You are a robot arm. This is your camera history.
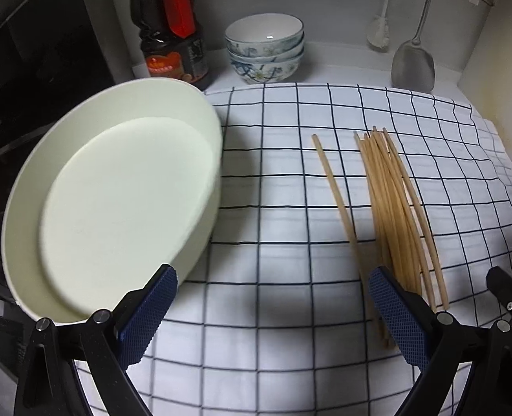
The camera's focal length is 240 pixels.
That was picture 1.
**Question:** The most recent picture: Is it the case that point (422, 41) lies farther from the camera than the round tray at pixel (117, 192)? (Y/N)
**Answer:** Y

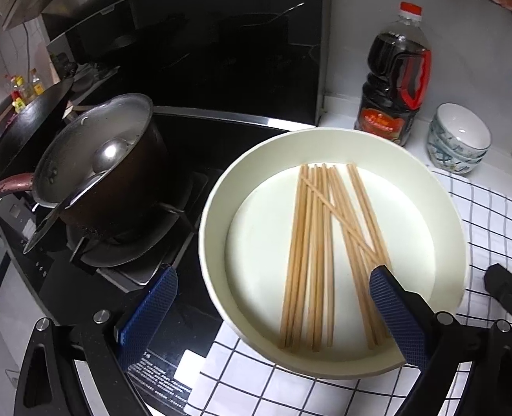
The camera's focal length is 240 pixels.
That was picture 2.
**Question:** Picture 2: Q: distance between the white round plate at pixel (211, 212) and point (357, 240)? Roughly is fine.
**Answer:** Around 17 centimeters

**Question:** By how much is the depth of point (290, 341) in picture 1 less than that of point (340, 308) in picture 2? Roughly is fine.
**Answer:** 5 centimeters

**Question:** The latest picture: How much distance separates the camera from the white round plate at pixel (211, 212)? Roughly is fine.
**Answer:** Around 25 centimeters

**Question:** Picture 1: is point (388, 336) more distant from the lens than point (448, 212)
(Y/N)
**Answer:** N

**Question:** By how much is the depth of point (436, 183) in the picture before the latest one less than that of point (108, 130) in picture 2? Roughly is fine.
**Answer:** 7 centimeters

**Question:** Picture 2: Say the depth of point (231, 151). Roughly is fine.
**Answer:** Around 41 centimeters

